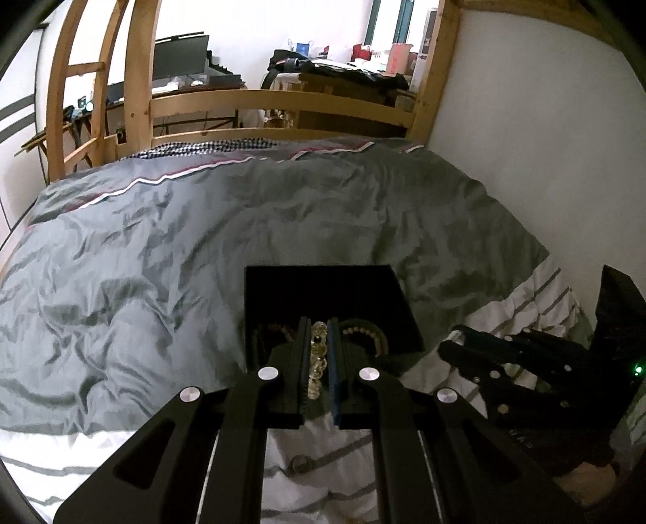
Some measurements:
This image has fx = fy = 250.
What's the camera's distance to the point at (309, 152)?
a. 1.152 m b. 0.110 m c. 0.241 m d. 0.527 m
d.
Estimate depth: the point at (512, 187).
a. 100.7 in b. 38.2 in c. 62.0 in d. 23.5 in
d.
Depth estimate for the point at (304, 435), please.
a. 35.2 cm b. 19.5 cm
b.
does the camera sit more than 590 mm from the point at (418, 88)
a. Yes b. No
a.
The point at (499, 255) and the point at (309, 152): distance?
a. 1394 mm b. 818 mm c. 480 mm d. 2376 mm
c.
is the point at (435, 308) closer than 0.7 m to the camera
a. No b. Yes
b.
